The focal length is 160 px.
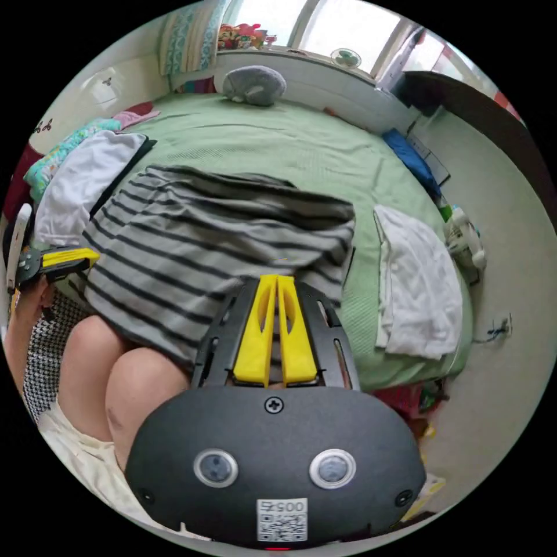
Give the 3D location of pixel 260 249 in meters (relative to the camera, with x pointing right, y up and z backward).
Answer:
(-0.030, 0.047, -0.229)

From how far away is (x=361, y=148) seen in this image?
0.545 m

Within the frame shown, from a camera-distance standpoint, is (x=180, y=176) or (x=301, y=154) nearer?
(x=180, y=176)

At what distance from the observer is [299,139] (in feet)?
1.439

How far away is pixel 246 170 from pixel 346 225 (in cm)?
26.6

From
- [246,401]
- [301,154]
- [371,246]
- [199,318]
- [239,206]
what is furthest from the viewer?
[301,154]

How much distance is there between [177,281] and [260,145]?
44.3 cm

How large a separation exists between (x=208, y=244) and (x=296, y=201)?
0.158 m

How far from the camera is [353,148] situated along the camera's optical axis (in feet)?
1.691

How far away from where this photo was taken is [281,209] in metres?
0.254

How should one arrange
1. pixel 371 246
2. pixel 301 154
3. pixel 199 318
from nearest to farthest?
pixel 199 318, pixel 371 246, pixel 301 154

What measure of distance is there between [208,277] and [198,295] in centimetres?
3.0

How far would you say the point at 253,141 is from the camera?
384mm

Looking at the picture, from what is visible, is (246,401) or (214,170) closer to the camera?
(246,401)

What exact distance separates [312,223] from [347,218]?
0.065m

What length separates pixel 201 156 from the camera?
1.083 feet

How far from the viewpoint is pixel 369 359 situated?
0.247m

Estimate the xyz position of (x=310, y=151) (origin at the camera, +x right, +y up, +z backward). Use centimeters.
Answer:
(9.4, 41.0, -41.1)

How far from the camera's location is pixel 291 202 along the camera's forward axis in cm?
25.2

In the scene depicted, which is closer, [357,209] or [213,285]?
[213,285]

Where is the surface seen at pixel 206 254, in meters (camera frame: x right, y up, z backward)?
(-0.113, 0.042, -0.231)

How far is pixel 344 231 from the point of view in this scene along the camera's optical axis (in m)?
0.253

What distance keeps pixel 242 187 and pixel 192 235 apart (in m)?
0.120
